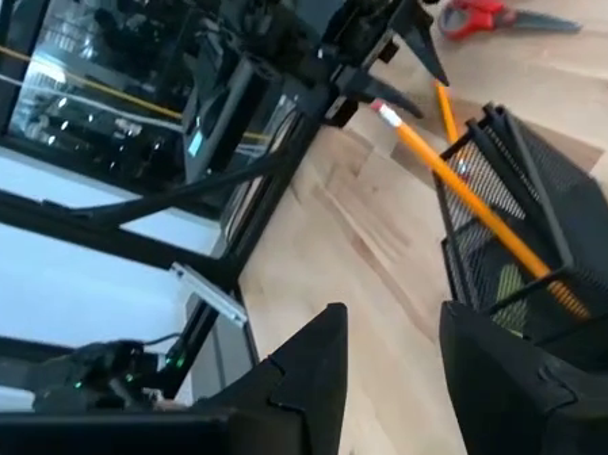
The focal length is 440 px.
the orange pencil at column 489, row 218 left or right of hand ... right
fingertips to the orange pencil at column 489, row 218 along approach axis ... 5.5 inches
